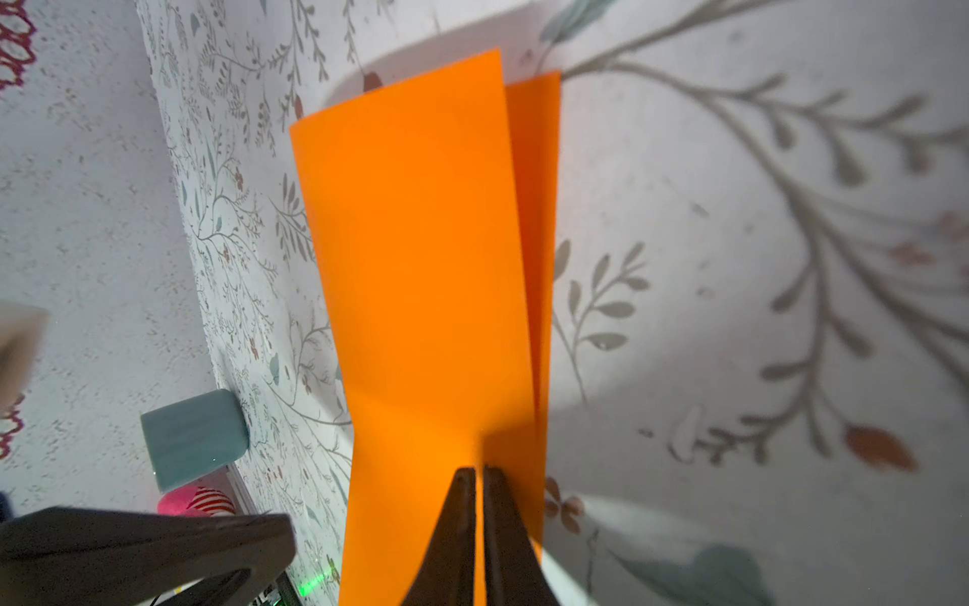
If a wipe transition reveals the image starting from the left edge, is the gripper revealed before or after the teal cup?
after
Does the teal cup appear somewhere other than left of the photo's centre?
no
